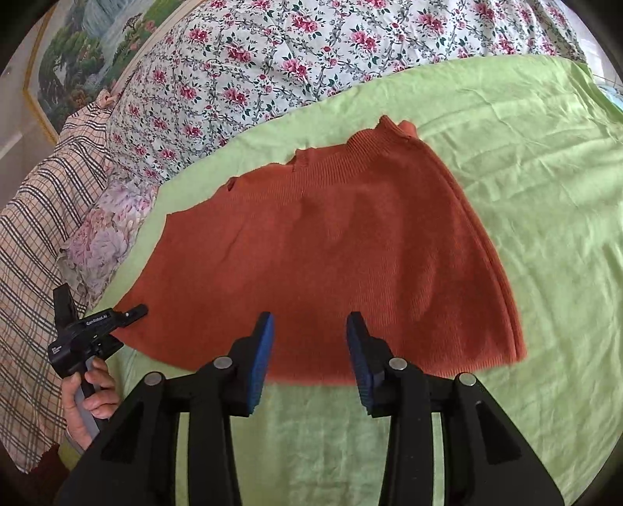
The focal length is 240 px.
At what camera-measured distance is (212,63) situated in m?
0.346

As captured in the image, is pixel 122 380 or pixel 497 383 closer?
pixel 497 383

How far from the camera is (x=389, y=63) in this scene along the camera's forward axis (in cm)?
32.0

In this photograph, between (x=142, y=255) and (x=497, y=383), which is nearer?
(x=497, y=383)

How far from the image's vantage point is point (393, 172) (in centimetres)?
20.7

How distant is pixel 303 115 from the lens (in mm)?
399

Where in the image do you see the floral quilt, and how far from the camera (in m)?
[273,58], 0.342 m

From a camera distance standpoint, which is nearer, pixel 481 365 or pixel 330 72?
pixel 481 365

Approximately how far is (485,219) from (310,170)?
0.724 feet

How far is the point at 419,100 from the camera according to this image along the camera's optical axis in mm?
275

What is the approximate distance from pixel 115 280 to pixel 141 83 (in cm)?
54.8

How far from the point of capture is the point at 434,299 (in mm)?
127

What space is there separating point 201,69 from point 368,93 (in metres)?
0.347

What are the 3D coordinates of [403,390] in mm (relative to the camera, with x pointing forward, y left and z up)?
(63, -30, -42)

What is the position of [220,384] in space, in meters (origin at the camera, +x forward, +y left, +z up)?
(0.067, 0.029, -0.042)

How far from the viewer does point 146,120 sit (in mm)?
459

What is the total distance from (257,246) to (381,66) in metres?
0.401

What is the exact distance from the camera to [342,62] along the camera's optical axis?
339 millimetres
